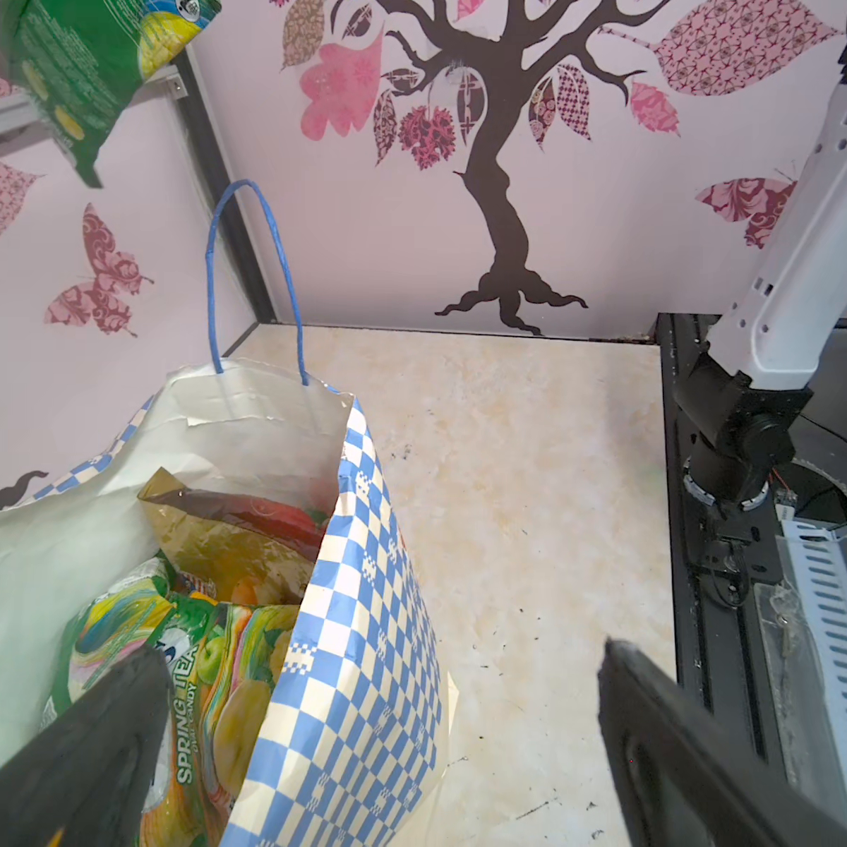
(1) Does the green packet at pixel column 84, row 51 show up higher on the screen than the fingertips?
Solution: yes
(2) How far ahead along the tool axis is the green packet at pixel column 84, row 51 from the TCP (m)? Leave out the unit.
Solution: 0.230
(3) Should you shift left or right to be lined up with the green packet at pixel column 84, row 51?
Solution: left
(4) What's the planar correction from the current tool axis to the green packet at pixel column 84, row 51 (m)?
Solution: left 0.149, up 0.130
